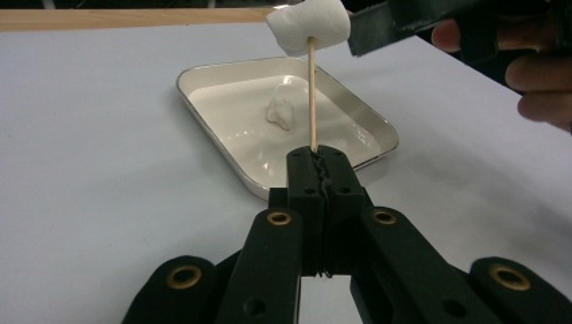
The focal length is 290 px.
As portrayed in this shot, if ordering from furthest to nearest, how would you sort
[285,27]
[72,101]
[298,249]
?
[72,101], [285,27], [298,249]

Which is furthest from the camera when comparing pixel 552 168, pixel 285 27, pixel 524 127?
pixel 524 127

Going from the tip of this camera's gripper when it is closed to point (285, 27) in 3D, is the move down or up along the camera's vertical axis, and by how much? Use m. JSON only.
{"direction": "up", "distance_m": 0.074}

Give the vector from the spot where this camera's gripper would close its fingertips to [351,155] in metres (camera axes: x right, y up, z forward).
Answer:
(0.045, 0.011, 0.131)

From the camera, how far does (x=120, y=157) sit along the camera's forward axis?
189 millimetres

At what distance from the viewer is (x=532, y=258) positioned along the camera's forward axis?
0.705ft

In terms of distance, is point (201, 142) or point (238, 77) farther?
point (238, 77)

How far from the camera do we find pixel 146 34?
1.008 ft

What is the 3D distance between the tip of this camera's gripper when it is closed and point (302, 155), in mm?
10

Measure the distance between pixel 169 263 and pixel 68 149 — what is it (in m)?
0.171

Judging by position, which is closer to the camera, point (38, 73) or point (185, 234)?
point (185, 234)

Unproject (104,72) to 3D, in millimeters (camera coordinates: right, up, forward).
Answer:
(-153, 76, 247)

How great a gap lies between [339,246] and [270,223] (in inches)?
0.86

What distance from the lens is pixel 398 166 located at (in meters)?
0.251

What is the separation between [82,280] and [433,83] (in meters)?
0.432

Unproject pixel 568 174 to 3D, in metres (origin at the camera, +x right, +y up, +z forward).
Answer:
(0.308, -0.014, 0.314)

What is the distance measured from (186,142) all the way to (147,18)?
258mm

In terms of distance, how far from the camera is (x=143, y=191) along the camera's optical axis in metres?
0.176

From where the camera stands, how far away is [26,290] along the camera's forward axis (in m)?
0.127

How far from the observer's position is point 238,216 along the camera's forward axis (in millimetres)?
179

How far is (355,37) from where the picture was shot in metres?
0.168

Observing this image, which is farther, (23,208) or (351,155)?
(351,155)

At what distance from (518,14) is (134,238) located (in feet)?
0.801

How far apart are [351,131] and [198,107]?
135 mm

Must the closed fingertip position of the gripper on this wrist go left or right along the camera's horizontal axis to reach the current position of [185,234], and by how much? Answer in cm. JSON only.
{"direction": "left", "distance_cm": 6.6}

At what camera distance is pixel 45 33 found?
0.873 feet

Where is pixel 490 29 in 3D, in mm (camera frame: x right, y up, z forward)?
(118, 76, 166)
